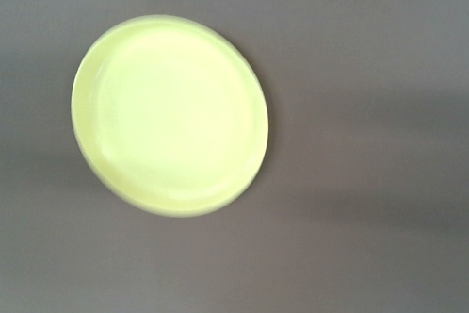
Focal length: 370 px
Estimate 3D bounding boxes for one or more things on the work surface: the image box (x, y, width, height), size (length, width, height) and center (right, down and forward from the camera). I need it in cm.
yellow plate: [72, 16, 196, 201]; [18.5, 18.0, 1.5]; [-6.0, -2.9, 35.9] cm

